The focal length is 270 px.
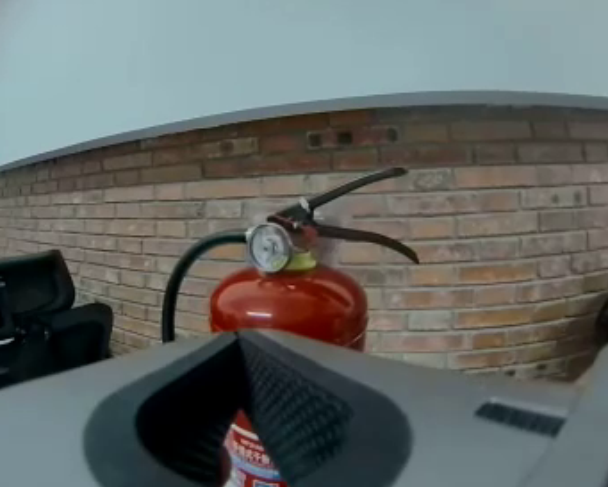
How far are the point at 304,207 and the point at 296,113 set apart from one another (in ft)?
1.57

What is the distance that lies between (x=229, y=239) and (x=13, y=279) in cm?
44.6

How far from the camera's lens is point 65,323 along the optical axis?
0.42 meters

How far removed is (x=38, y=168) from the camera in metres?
0.82

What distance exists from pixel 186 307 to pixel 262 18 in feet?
2.76

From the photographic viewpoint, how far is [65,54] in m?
0.56

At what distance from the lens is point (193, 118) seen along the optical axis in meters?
0.56

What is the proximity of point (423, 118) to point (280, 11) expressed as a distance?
436mm

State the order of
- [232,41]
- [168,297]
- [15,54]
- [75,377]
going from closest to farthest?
[75,377], [168,297], [232,41], [15,54]

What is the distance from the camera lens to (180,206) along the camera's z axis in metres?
0.74

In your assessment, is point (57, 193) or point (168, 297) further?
point (57, 193)

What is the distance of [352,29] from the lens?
1.590ft

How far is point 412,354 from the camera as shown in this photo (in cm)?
72.2

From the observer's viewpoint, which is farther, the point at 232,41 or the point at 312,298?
the point at 232,41

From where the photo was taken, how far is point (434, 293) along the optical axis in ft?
2.28

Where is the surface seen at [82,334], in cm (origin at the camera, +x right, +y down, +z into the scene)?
(-48.4, 23.2, 47.9)

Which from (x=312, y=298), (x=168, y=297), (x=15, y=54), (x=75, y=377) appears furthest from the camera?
(x=15, y=54)

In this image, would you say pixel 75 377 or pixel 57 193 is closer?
pixel 75 377

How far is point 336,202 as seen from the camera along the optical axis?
0.69m

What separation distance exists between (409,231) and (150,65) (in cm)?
80.9

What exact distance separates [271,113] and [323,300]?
526 mm

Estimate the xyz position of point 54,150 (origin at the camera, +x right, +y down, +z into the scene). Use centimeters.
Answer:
(-84.9, -30.0, 63.5)

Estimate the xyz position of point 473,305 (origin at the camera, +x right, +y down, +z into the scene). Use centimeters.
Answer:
(44.2, 16.9, 68.6)
